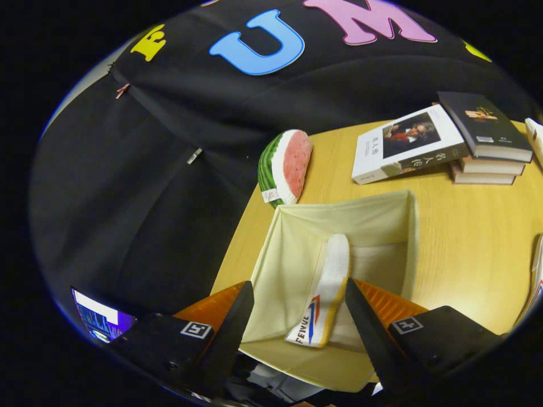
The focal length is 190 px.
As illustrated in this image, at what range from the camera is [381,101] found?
49.0cm

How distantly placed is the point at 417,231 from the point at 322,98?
671 millimetres

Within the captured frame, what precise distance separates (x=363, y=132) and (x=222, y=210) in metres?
0.898

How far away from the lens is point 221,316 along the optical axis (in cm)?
8.7

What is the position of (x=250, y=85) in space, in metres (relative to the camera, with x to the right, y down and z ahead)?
(-0.109, -0.560, 0.622)

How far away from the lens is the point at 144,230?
0.775 m

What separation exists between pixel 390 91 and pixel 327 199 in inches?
20.29

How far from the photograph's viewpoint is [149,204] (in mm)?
819

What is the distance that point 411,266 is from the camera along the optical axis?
0.125 m

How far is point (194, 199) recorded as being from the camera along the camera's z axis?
100.2cm

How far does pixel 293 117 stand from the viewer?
2.321 ft

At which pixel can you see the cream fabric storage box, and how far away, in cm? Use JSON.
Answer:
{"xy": [295, 220], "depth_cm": 30.8}

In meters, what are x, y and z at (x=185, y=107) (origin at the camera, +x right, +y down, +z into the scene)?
(-0.486, -0.584, 0.792)

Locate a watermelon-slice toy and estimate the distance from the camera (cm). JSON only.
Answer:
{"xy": [285, 167], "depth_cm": 50.2}

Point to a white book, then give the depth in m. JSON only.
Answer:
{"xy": [405, 146], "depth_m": 0.296}

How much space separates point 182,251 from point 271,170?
29.07 inches

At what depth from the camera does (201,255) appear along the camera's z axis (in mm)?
971

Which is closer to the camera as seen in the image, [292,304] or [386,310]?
[386,310]

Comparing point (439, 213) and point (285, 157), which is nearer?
point (439, 213)

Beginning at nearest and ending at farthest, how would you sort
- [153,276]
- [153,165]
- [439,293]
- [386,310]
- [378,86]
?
[386,310], [439,293], [378,86], [153,276], [153,165]
